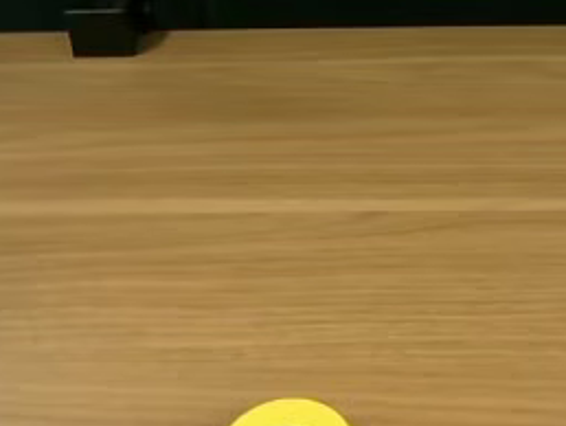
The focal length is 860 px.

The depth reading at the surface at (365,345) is 34 cm.
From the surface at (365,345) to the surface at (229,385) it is 5 cm.
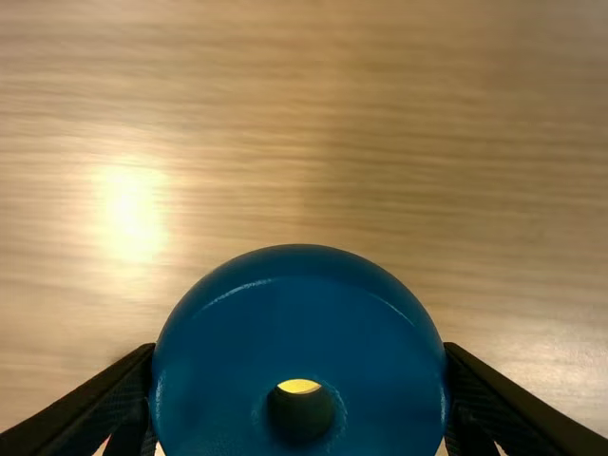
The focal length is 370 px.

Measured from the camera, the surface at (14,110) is 15 cm away.
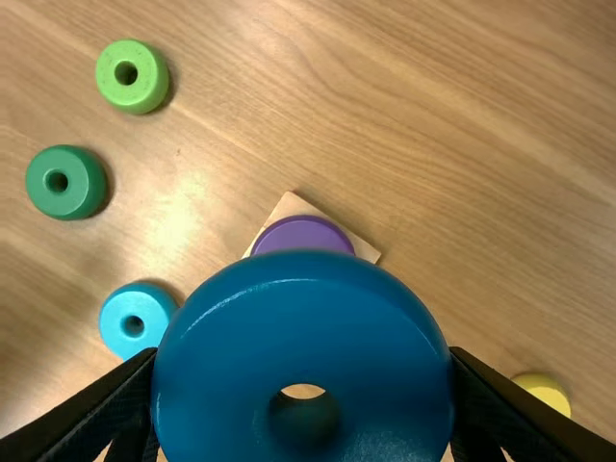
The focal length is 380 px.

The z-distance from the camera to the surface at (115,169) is 30 cm.
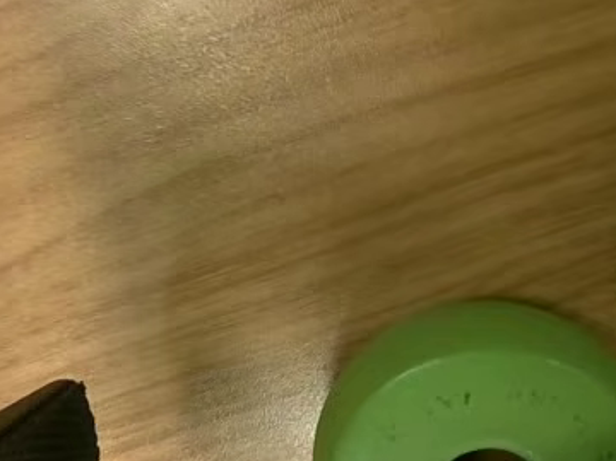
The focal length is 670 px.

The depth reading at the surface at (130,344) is 12 cm.
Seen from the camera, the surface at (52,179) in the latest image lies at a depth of 12 cm.
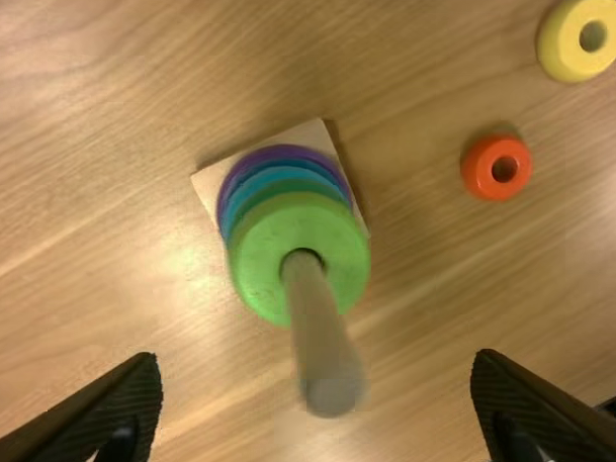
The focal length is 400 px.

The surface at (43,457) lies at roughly 6 cm from the camera.
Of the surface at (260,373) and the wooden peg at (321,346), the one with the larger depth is the surface at (260,373).
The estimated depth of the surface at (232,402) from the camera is 30 cm.
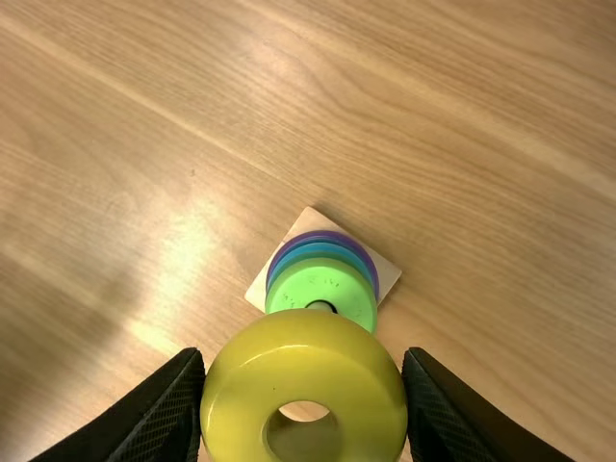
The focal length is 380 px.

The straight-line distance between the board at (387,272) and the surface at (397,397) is 19 cm.
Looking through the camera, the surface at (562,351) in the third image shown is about 29 cm away.
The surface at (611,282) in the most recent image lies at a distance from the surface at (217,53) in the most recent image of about 35 cm.
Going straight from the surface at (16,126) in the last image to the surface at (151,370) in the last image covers 23 cm.
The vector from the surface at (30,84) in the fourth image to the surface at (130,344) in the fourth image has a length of 5 cm.
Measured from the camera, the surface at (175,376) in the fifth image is 29 cm away.
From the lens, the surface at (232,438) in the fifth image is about 31 cm away.
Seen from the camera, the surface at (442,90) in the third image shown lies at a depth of 28 cm.
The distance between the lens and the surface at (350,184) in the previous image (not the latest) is 26 cm.
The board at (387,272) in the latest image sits 27 cm from the camera.
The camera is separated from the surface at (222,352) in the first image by 35 cm.
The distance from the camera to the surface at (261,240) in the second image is 17 cm.
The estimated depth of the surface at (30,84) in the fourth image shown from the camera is 11 cm.
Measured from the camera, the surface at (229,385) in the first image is 33 cm away.
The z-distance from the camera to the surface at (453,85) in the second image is 14 cm.
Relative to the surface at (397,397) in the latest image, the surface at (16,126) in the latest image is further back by 23 cm.
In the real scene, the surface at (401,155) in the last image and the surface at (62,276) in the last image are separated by 29 cm, point to point.
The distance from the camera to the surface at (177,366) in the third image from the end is 12 cm.
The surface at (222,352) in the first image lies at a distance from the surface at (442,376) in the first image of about 9 cm.
